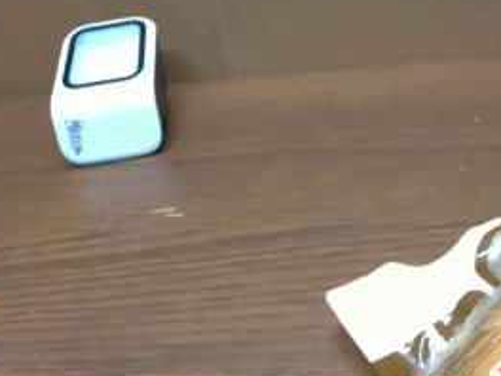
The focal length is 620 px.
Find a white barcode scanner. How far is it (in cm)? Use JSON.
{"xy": [111, 82], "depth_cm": 53.1}
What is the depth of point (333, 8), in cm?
62.2
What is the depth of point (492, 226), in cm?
35.5
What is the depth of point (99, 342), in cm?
34.8
